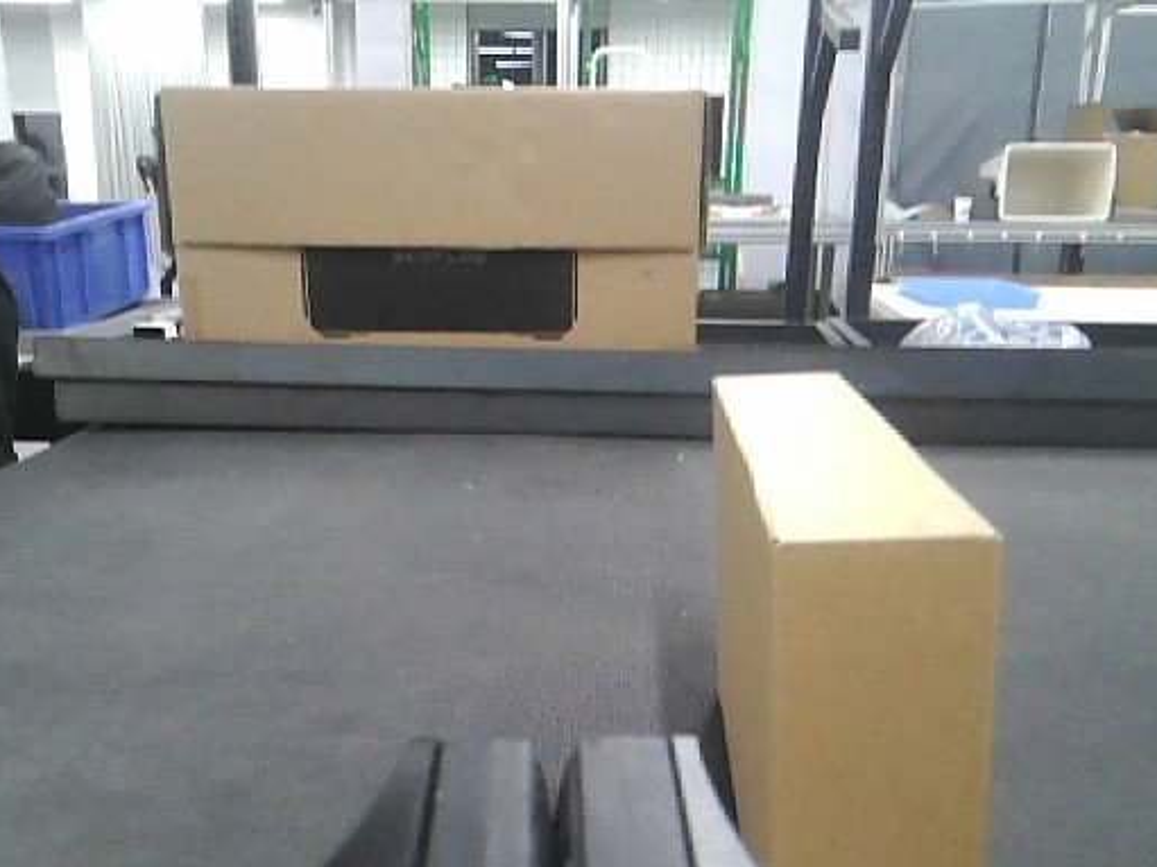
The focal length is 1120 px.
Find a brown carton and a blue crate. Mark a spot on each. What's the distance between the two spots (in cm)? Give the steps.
Brown carton: at (435, 216), depth ≈ 97.5 cm
Blue crate: at (64, 252), depth ≈ 160.6 cm
Gap in the image plane ≈ 60.0 cm
Depth gap = 160.6 − 97.5 = 63.1 cm
Straight-line distance = √(gap in the image plane² + depth gap²) = √(60.0² + 63.1²) = 87.1 cm
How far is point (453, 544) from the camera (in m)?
0.726
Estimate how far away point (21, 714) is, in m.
0.507
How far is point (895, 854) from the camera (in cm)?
29.3
